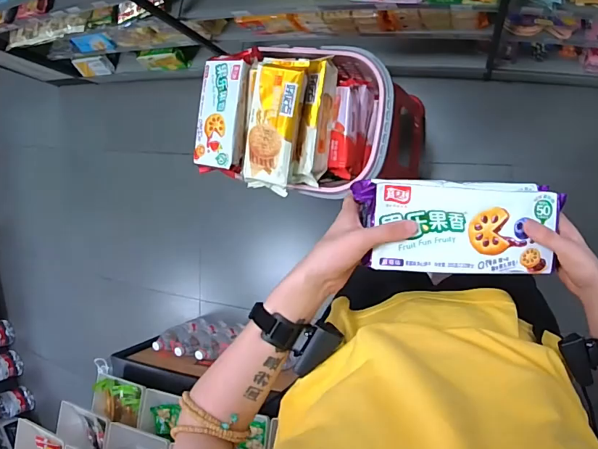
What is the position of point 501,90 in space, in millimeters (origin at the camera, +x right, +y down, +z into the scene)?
(733, -481, 1453)

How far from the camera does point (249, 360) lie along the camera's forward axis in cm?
49.4

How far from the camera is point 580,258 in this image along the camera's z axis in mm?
442

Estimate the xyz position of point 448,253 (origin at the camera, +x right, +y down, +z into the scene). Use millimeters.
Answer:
(170, 36, 494)

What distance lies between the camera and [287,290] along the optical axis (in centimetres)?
49.9

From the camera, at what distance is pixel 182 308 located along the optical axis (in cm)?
189.2

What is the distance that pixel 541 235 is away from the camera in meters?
0.455

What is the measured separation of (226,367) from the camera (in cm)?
49.6

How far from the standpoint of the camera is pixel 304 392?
49.6 cm

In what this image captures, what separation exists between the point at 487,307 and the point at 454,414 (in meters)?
0.251

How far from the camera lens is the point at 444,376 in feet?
1.224

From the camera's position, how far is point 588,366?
0.457 m

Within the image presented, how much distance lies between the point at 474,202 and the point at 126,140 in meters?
1.875

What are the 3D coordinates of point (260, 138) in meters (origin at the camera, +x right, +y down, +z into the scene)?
(-0.077, -0.168, 0.871)

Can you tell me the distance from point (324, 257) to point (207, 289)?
1.454 meters
